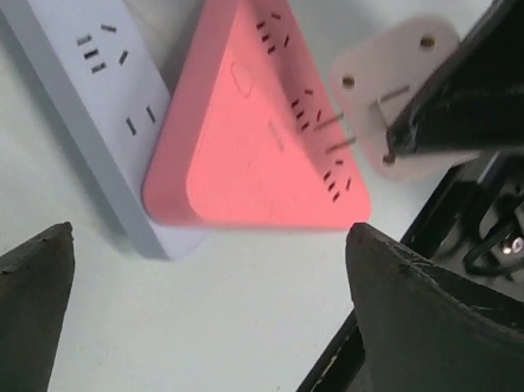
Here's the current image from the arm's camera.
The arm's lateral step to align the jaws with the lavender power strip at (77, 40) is 5.6 centimetres left.
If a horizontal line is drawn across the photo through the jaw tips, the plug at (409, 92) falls above it.
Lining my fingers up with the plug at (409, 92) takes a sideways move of 8.4 centimetres right.
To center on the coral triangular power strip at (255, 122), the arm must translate right.
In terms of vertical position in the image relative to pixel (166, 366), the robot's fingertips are further up.
